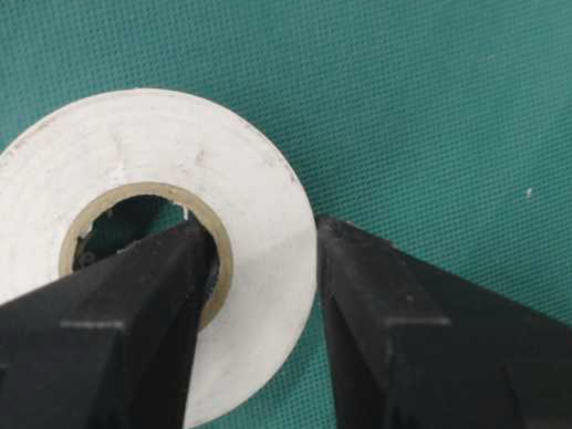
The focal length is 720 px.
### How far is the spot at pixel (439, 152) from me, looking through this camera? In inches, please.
7.4in

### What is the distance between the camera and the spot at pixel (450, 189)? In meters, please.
0.190m

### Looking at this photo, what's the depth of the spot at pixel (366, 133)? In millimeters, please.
182mm

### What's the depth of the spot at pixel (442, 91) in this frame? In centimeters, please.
18.5cm

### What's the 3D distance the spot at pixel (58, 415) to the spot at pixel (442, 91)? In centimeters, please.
13.7cm

